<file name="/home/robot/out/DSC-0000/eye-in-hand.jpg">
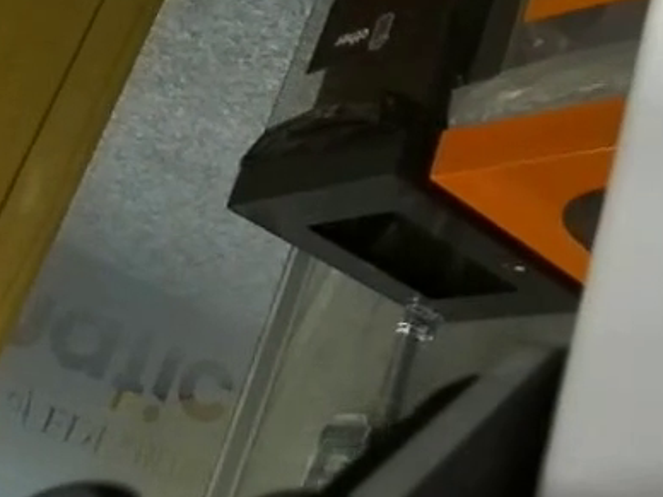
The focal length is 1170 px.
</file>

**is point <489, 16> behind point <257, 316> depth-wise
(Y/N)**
N

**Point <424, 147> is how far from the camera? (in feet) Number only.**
3.6

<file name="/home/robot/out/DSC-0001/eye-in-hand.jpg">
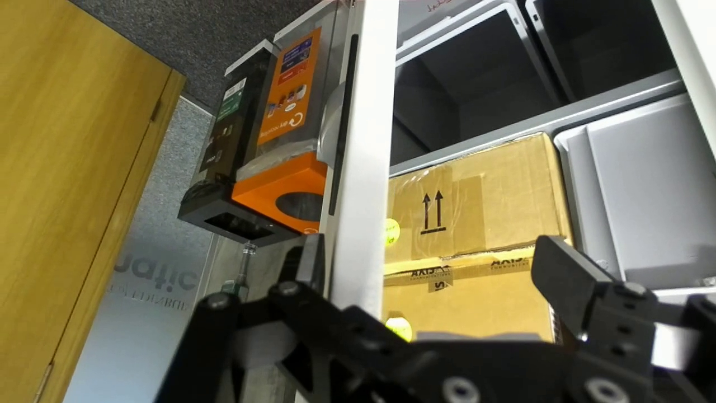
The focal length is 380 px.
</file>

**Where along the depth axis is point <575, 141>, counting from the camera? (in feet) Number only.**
2.0

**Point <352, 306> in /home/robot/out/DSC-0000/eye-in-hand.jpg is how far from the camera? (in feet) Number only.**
5.2

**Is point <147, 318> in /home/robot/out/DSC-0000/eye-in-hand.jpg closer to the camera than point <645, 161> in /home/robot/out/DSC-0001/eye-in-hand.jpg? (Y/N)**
N

